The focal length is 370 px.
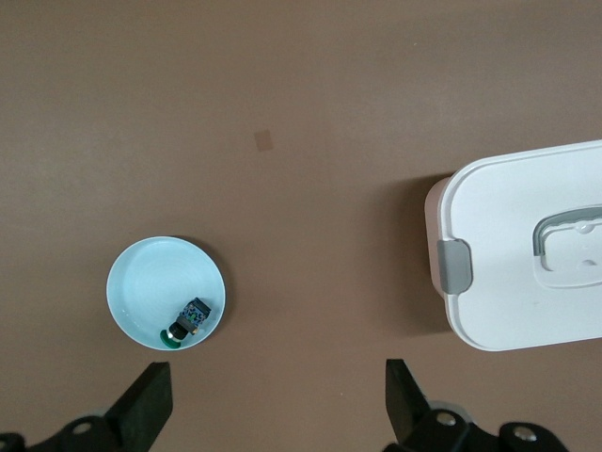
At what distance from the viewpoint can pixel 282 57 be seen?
21.09 inches

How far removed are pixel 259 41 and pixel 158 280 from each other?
0.395 meters

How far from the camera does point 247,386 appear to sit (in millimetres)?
607

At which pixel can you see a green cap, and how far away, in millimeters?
(186, 321), 559 millimeters

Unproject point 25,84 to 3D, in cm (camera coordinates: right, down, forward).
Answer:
(-41.4, -21.7, 53.9)

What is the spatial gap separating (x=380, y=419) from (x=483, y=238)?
0.376 meters

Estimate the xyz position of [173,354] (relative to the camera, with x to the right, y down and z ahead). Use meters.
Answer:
(-0.215, 0.205, 0.598)

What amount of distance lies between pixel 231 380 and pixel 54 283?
1.072 ft

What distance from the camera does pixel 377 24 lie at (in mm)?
530

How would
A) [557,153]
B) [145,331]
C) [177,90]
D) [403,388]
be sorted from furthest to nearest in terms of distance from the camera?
[145,331] → [177,90] → [557,153] → [403,388]

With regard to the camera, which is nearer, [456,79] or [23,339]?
[456,79]

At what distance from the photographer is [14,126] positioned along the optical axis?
54.7 centimetres

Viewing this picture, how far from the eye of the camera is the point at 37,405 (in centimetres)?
60.8

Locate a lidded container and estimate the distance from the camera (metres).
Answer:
(527, 247), 0.427 metres

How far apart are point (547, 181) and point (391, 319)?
30.1 cm

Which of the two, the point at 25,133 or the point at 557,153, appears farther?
the point at 25,133

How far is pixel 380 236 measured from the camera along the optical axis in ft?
1.884

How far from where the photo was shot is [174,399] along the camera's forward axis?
0.609 m

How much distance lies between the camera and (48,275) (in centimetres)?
57.8
